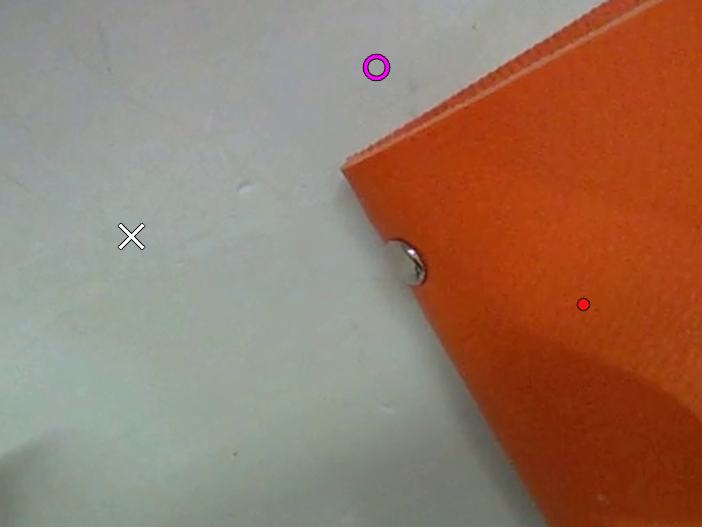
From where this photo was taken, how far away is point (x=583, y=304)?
Point (x=583, y=304) sits about 0.090 metres away.
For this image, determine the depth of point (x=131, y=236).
Depth: 0.102 metres.
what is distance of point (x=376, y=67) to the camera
Looks like 0.097 metres.
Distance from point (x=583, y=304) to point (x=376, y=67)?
The distance is about 0.040 metres.
